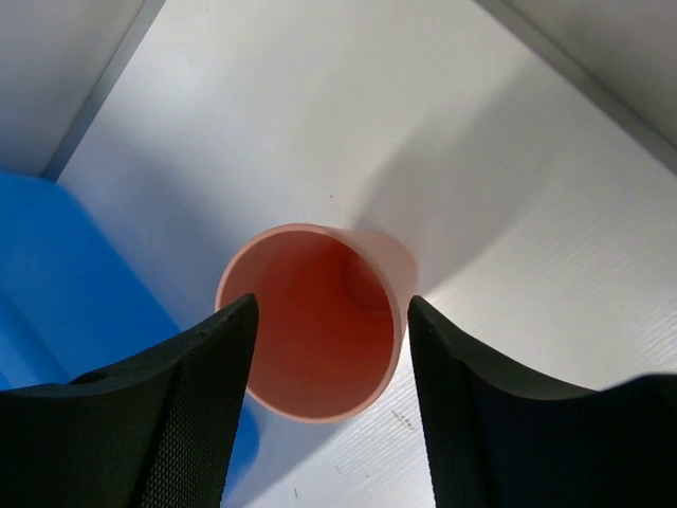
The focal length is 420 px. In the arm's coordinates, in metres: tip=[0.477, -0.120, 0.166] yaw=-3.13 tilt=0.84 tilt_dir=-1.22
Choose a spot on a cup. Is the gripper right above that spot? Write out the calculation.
Cup: at (332, 288)
Where the gripper would land: (406, 265)
Error right in the picture ≈ -0.053 m
Error up in the picture ≈ -0.019 m
Picture right, in the arm's axes = (cos(yaw), sin(yaw)) = (cos(-3.13), sin(-3.13)) = (-1.000, -0.012)
Picture up, in the arm's axes = (-sin(yaw), cos(yaw)) = (0.012, -1.000)
Move = error right * picture right + error up * picture up = -0.053 * (-1.000, -0.012) + (-0.019) * (0.012, -1.000) = (0.053, 0.020) m
New position = tip + move = (0.477, -0.120) + (0.053, 0.020) = (0.530, -0.100) m
Distance to move = sqrt(0.053^2 + 0.020^2) = 0.057 m
Lined up (within 0.02 m)? 0.057 >= 0.02, so no
